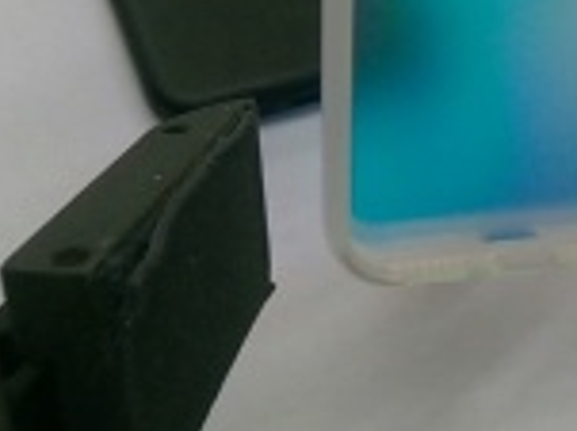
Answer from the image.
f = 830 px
[INFO] closer: the spot at [116, 402] or the spot at [475, 310]: The spot at [116, 402].
[INFO] the spot at [257, 74] depth: 8 inches.
[INFO] estimated depth of the spot at [521, 307]: 8 inches.
